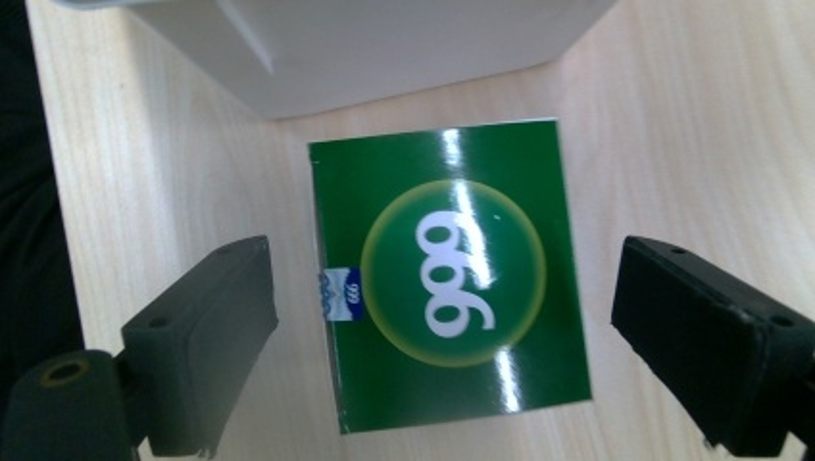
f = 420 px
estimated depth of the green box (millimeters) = 121
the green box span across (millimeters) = 74
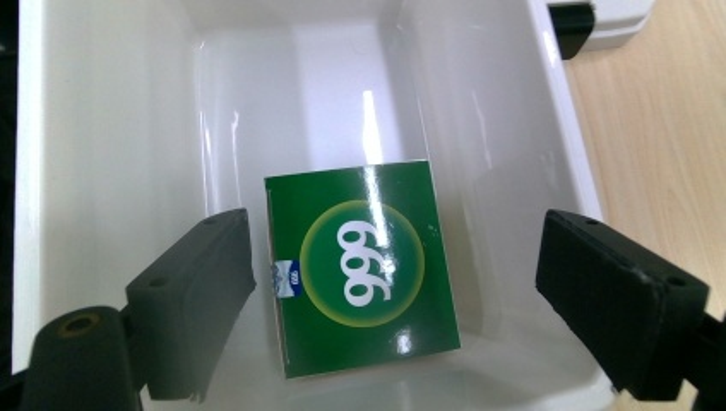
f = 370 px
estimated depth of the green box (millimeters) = 159
